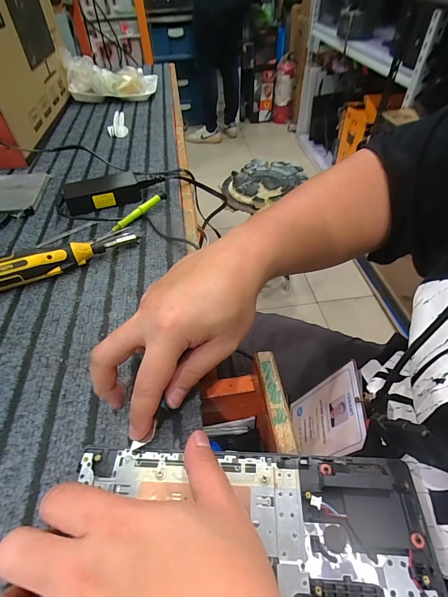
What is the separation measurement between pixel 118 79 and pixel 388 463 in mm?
1041

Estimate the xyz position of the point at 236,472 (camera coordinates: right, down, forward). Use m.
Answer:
(0.009, 0.128, 0.229)

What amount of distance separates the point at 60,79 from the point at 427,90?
1.20 m

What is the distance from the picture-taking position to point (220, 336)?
9.37 inches

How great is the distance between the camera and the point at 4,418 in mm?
267

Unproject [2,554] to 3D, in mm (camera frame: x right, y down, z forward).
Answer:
(-114, 132, 160)

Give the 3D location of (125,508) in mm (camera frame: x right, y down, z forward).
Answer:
(-54, 114, 169)

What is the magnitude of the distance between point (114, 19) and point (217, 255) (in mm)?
1929

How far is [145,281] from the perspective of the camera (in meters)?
0.37

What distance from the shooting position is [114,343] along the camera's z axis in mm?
234

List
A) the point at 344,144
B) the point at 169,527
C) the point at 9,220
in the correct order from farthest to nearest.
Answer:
1. the point at 344,144
2. the point at 9,220
3. the point at 169,527

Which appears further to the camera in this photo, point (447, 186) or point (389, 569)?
point (447, 186)

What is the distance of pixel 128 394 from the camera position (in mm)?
278

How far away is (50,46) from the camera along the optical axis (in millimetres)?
780

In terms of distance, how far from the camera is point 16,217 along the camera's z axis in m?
0.47

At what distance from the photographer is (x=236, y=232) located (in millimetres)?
277

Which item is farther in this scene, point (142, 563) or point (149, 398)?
point (149, 398)

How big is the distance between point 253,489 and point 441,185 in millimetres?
296

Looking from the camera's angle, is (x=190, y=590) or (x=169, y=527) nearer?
(x=190, y=590)

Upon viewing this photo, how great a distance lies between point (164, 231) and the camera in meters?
0.44

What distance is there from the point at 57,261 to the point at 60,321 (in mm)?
79

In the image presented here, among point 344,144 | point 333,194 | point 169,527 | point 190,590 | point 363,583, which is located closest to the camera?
point 190,590

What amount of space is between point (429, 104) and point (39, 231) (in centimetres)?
131.2
